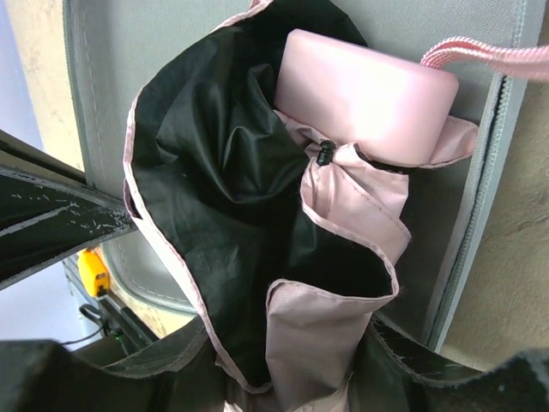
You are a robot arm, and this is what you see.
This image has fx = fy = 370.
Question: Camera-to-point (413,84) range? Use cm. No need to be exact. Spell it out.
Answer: Nine centimetres

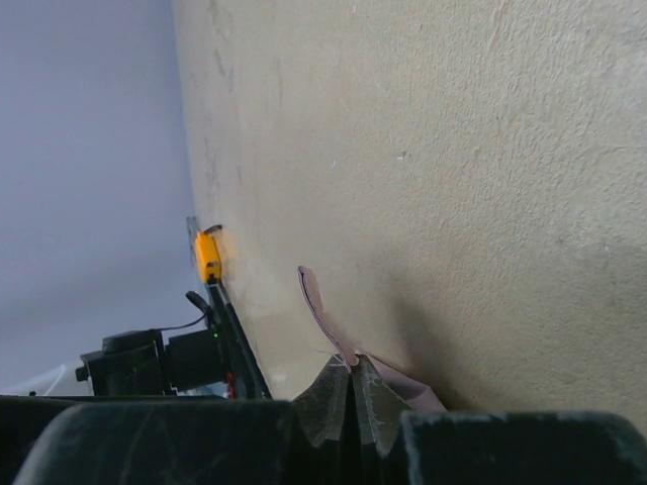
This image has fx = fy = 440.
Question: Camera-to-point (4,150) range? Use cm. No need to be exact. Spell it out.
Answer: Sixty-one centimetres

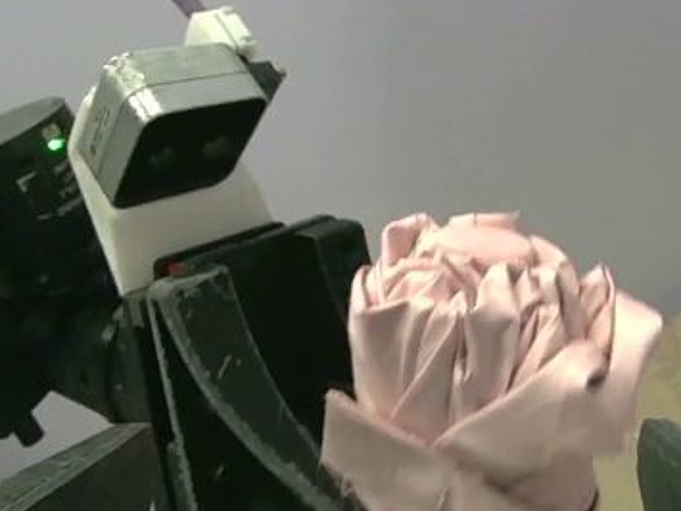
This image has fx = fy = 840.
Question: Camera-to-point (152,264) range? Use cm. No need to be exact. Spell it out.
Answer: Twenty-five centimetres

